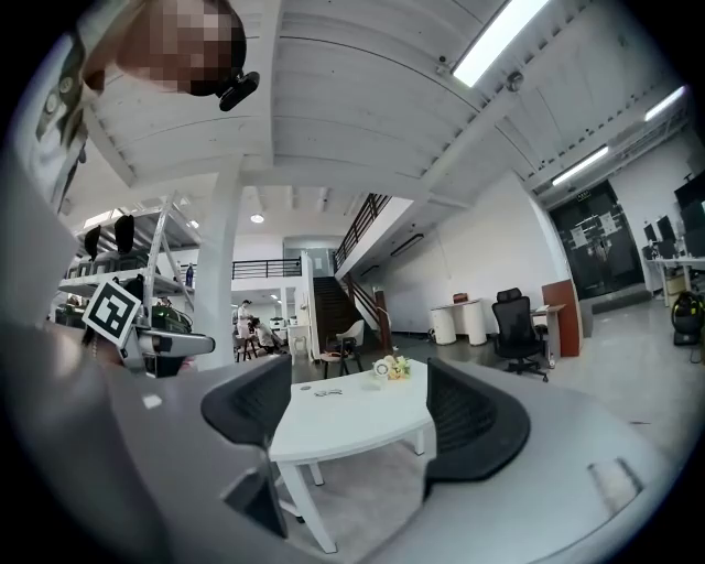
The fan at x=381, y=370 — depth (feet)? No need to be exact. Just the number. 2
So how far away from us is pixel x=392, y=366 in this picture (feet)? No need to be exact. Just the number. 3
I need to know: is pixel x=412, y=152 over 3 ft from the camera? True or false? True.
